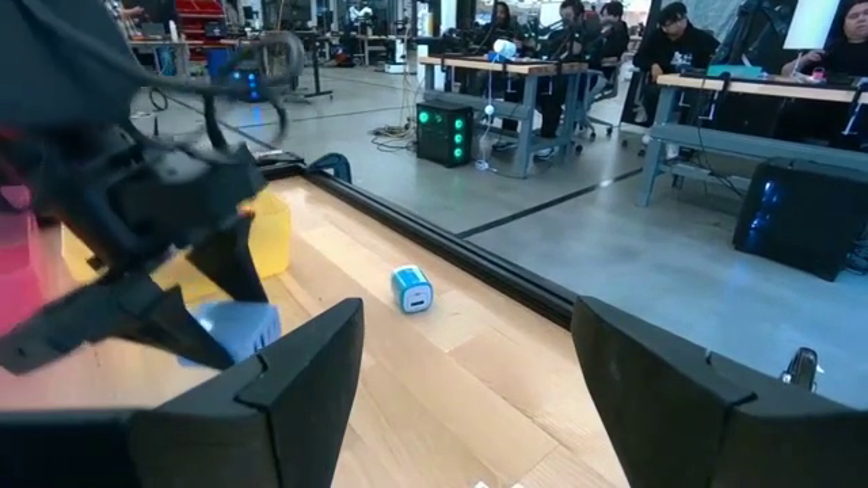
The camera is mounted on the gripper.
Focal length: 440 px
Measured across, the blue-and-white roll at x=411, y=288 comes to 3.5 centimeters.
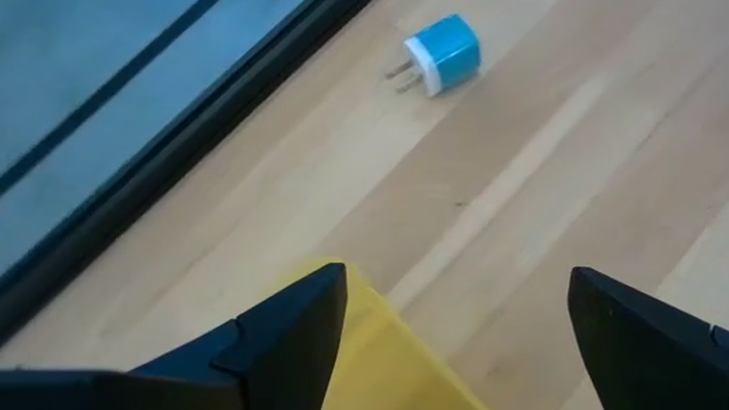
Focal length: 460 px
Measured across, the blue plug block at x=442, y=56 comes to 3.7 centimeters.
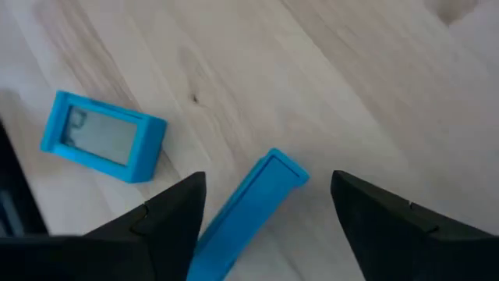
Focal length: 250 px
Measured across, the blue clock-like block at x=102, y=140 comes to 3.4 centimeters.
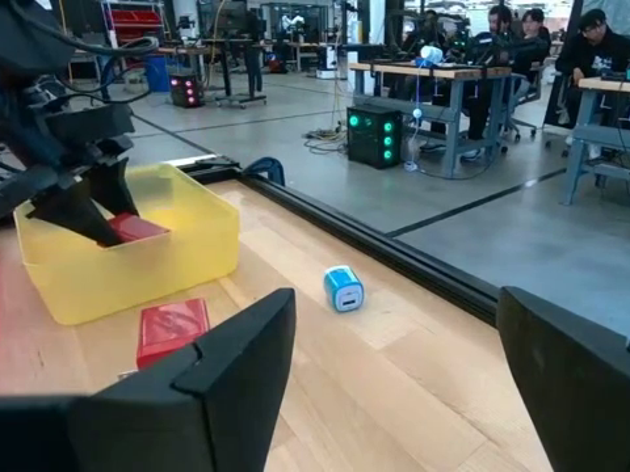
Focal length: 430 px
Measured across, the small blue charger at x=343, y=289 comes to 3.6 centimeters.
